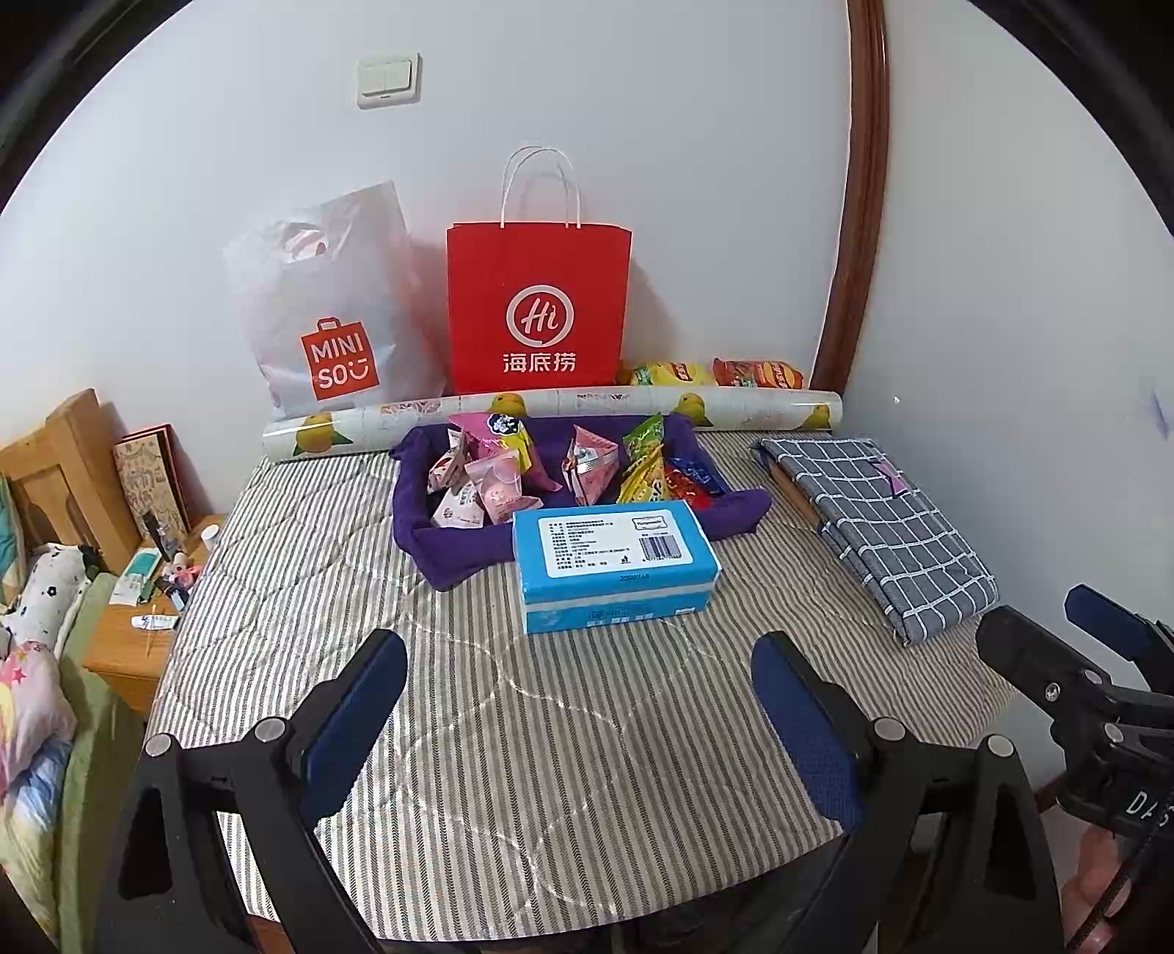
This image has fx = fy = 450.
[request] Is the blue tissue box seen at <613, 558> under 49 mm wide?
(A) No (B) Yes
[reply] A
[request] Camera directions only: what left/right, up/down and forward/back move takes the snack packets seen at <592, 469> to the purple cloth tray seen at <441, 547>?
(A) 133 mm right, 75 mm up and 87 mm back (B) 133 mm left, 75 mm down and 87 mm back (C) 133 mm left, 75 mm up and 87 mm back (D) 133 mm right, 75 mm down and 87 mm back
[reply] B
